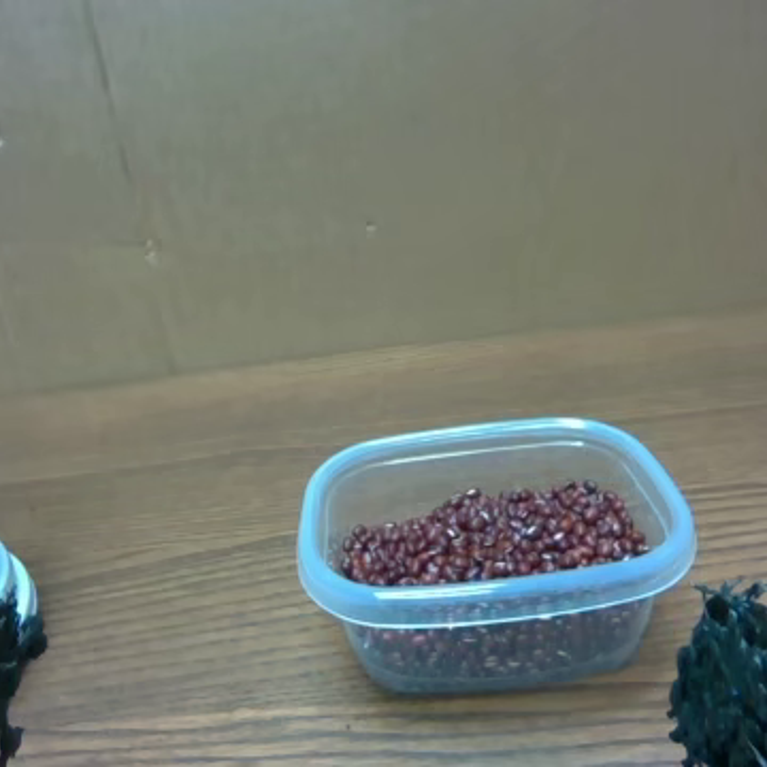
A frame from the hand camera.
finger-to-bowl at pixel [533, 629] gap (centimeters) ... 19.1
